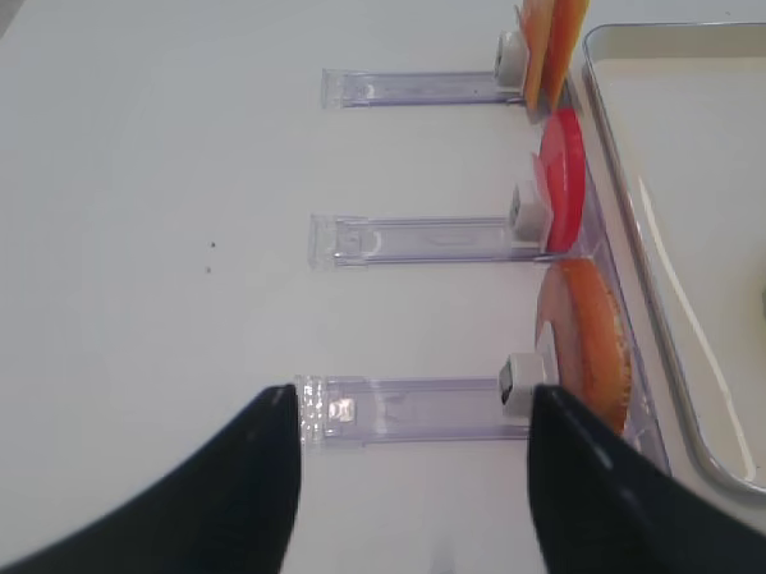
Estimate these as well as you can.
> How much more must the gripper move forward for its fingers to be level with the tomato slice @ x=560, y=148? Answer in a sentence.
Measured along the approach axis, the fingertips are short of the tomato slice @ x=560, y=148 by 23.7 centimeters.
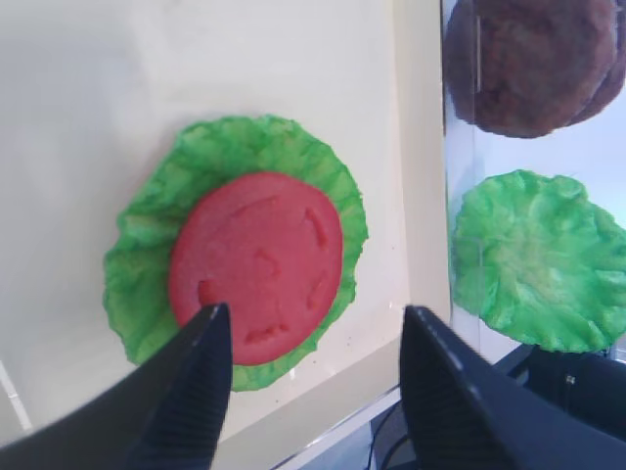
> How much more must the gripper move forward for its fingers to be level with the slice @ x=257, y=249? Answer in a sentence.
Measured along the approach axis, the fingertips are short of the slice @ x=257, y=249 by 6.8 centimeters.
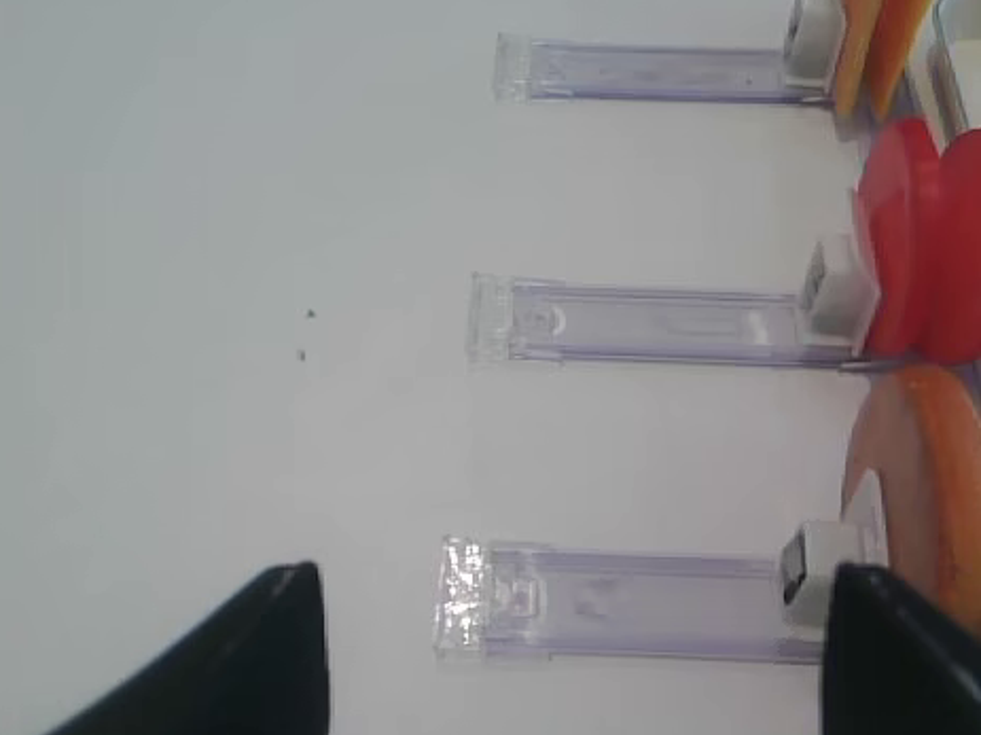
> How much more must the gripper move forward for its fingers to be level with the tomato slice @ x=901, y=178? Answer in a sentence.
Measured along the approach axis, the fingertips are short of the tomato slice @ x=901, y=178 by 23.5 centimeters.
